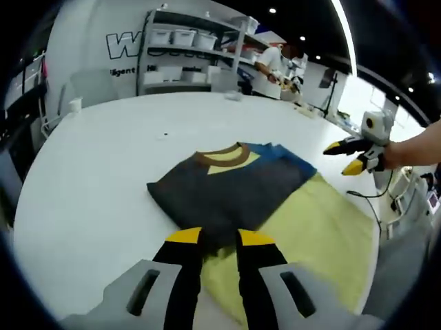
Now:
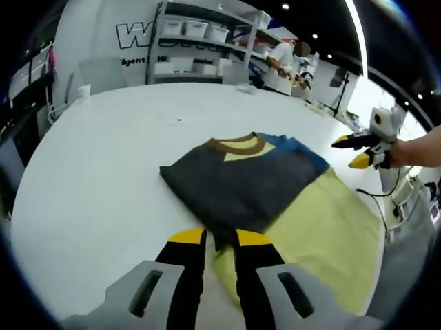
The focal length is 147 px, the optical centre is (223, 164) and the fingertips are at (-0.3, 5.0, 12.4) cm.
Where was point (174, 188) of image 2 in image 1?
[161, 204]
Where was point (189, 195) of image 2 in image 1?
[175, 210]
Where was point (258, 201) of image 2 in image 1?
[242, 211]
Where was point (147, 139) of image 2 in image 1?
[135, 154]
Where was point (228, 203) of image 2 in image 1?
[211, 215]
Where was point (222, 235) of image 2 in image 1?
[205, 245]
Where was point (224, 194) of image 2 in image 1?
[207, 207]
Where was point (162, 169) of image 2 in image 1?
[149, 185]
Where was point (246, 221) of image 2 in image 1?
[229, 231]
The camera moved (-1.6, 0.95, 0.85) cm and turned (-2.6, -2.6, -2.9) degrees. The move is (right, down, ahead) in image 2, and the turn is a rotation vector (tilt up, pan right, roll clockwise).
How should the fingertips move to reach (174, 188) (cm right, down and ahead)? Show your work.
In image 1: (161, 204)
Lens distortion: small
Corrected for the turn = (161, 204) rotated by (2.6, 2.6, 2.9) degrees = (168, 193)
Shift in x = 168 - 174 = -6 px, too small to triangulate
Estimated depth ≈ 18.0 cm
Right of the camera ≈ -6.3 cm
Down from the camera ≈ 3.1 cm
Offset = (right, down, depth) - fingertips = (-6.3, 3.1, 18.0) - (-0.3, 5.0, 12.4) = (-6.0, -1.9, 5.6) cm
Between the fingers? no
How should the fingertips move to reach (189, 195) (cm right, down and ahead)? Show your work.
In image 1: (175, 210)
Lens distortion: small
Corrected for the turn = (175, 210) rotated by (2.6, 2.6, 2.9) degrees = (181, 200)
Shift in x = 181 - 189 = -8 px, too small to triangulate
Estimated depth ≈ 17.6 cm
Right of the camera ≈ -4.3 cm
Down from the camera ≈ 3.8 cm
Offset = (right, down, depth) - fingertips = (-4.3, 3.8, 17.6) - (-0.3, 5.0, 12.4) = (-4.0, -1.2, 5.2) cm
Between the fingers? no
